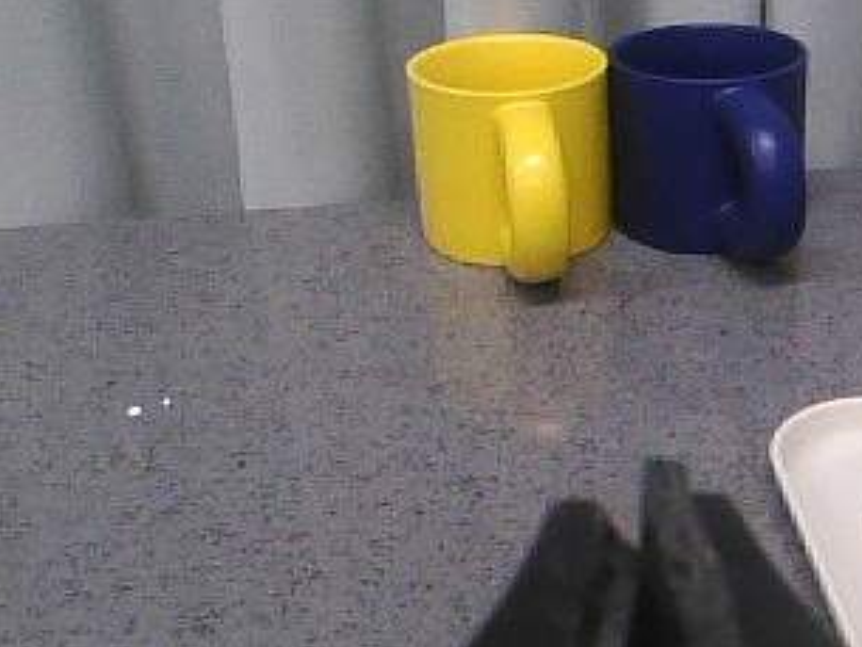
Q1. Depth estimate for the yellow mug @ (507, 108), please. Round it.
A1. 57 cm from the camera.

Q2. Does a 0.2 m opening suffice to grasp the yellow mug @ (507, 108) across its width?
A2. Yep

